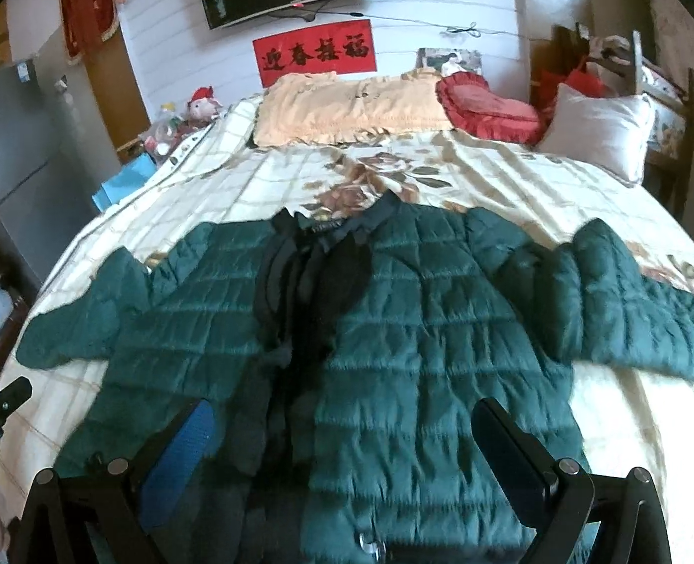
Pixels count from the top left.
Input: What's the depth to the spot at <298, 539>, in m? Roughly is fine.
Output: I'd say 0.13 metres.
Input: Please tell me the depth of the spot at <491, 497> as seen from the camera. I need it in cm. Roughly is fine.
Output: That's 13 centimetres.
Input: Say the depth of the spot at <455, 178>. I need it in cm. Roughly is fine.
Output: 50 centimetres from the camera.
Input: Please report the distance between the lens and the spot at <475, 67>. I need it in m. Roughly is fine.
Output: That's 0.93 metres.
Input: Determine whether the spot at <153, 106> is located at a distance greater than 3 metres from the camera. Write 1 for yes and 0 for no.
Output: 0
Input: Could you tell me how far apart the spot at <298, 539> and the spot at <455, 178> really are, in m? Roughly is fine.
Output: roughly 0.54 metres
